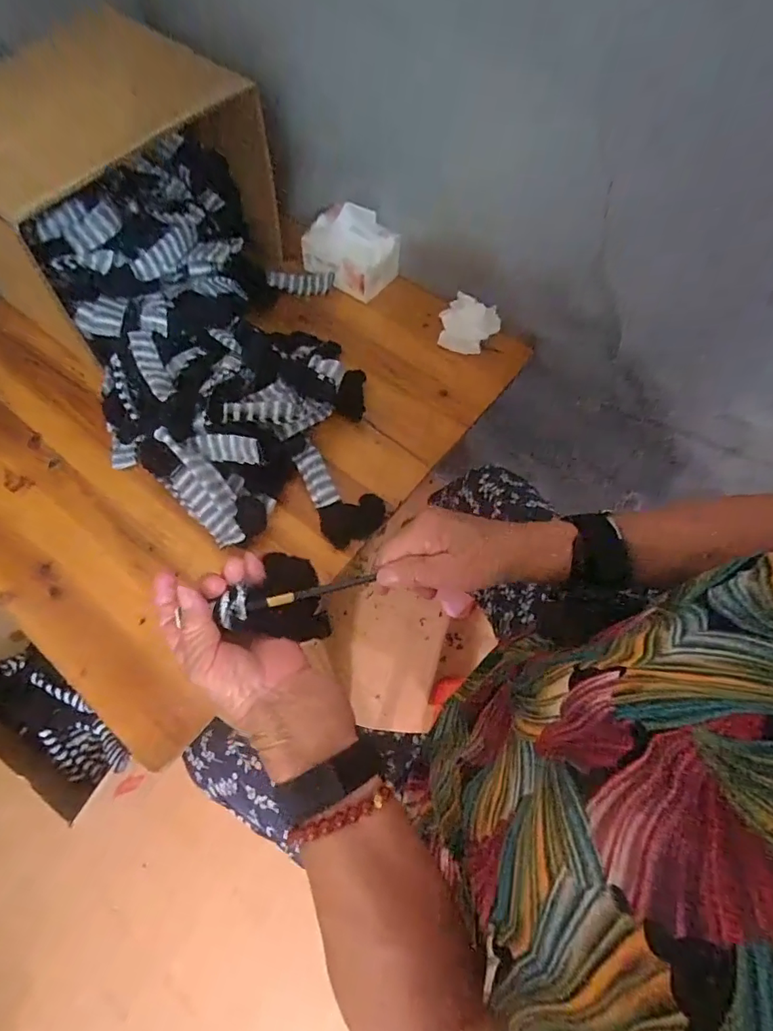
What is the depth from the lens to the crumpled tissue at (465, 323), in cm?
72.4
